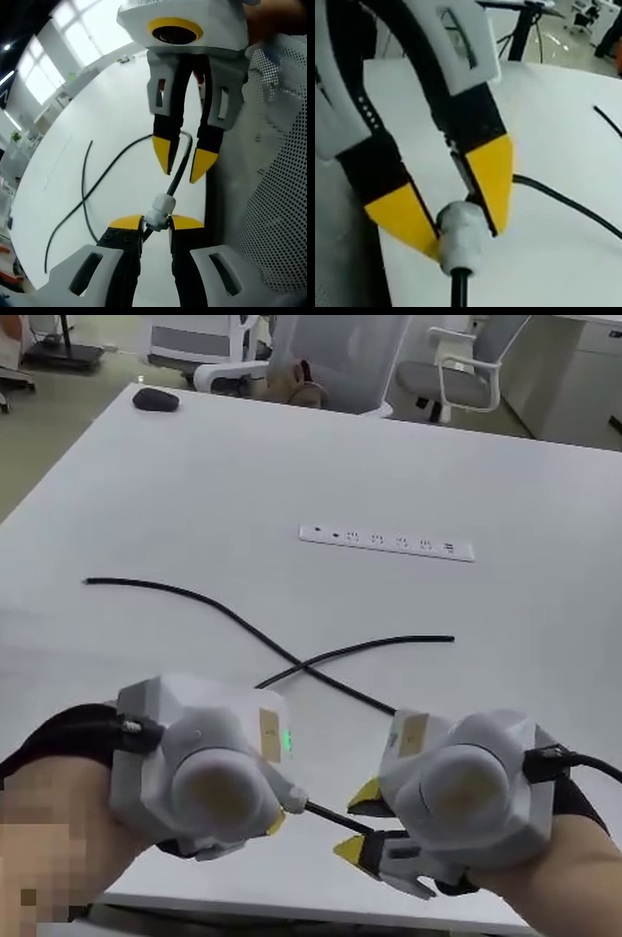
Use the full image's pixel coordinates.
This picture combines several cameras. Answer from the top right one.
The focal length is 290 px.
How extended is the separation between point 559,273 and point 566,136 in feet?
0.747

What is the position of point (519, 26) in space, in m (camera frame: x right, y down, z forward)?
(0.123, -0.328, 0.685)

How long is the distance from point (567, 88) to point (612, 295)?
1.383 ft

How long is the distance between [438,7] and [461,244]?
0.300 ft

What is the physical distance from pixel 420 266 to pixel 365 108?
0.536 feet

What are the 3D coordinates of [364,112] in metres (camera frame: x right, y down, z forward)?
(-0.038, -0.016, 0.102)

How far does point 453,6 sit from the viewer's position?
98 mm

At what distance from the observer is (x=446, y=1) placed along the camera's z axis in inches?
3.79

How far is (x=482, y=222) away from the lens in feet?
0.406

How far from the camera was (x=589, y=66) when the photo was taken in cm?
352.9

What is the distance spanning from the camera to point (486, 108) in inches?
4.47

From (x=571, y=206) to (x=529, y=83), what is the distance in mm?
290

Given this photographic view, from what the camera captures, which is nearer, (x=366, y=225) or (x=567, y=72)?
(x=366, y=225)

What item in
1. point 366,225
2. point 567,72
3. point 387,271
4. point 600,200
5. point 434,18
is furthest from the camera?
point 567,72

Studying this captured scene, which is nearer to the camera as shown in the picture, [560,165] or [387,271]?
[387,271]

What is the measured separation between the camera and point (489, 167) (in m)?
0.120

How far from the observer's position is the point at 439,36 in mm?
100

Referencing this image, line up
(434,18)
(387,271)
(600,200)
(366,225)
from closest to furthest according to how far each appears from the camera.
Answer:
(434,18) → (387,271) → (366,225) → (600,200)

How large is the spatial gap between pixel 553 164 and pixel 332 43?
0.314 m

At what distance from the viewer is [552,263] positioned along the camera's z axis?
0.249 metres

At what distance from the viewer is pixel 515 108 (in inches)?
17.44

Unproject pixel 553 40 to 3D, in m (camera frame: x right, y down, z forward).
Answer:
(1.255, -1.788, 4.108)

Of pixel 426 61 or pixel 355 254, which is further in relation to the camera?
pixel 355 254
